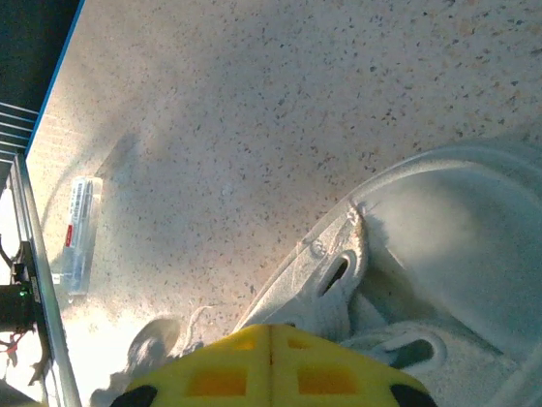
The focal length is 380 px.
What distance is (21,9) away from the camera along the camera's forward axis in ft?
1.842

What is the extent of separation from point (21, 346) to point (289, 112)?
49.1 cm

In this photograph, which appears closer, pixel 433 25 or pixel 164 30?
pixel 433 25

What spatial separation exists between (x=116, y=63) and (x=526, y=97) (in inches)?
16.15

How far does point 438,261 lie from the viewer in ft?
0.370

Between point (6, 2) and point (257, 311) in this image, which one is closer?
point (257, 311)

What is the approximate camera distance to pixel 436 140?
0.557 ft

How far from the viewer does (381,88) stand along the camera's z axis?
192 mm

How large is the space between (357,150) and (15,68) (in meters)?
0.644

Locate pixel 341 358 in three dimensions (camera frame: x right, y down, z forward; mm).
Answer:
(13, 29, 72)

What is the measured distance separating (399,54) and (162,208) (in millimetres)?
218

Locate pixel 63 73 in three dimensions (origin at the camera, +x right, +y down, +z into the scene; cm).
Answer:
(-31.2, -19.6, 56.1)

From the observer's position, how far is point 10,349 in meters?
0.482

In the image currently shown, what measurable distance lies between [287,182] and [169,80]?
18.0 cm

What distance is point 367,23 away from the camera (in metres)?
0.203

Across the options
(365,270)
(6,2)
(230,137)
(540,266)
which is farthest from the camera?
(6,2)

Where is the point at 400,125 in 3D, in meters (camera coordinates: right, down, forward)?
(0.062, -0.038, 0.183)

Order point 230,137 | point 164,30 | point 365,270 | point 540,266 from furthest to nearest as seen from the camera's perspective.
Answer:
point 164,30 → point 230,137 → point 365,270 → point 540,266

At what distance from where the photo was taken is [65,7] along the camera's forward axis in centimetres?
59.0

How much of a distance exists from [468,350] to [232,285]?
164mm

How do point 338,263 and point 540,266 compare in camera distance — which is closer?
point 540,266

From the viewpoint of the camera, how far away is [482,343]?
104 millimetres

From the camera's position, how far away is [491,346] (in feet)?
0.338
